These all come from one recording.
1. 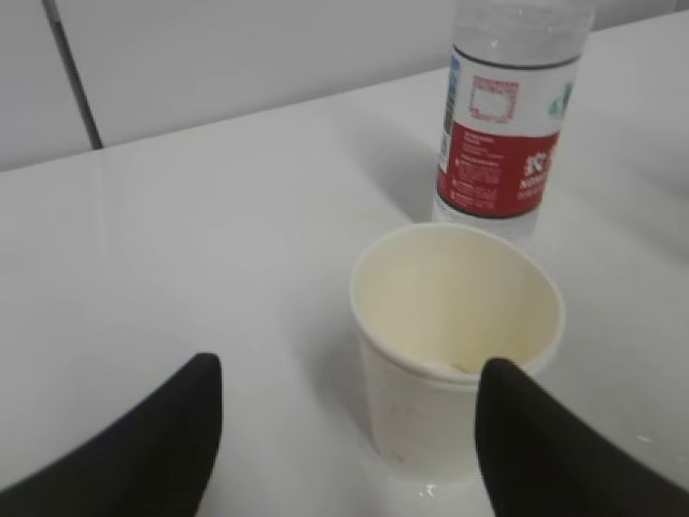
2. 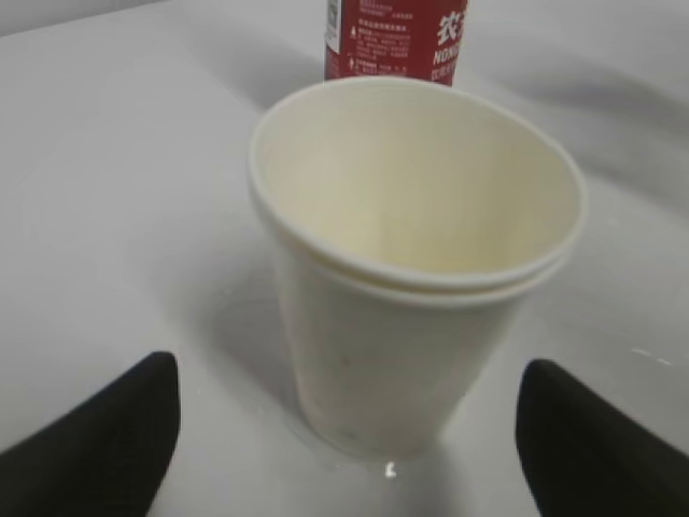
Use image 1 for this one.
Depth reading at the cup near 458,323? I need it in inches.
9.0
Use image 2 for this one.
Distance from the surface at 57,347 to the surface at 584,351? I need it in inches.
6.8
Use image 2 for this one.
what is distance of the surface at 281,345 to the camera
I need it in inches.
6.9
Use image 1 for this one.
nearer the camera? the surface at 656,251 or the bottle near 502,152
bottle near 502,152
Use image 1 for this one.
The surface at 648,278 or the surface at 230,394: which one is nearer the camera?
surface at 230,394
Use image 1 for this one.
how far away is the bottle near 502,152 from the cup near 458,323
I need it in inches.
3.8
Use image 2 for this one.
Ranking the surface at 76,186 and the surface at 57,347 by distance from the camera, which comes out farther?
surface at 76,186
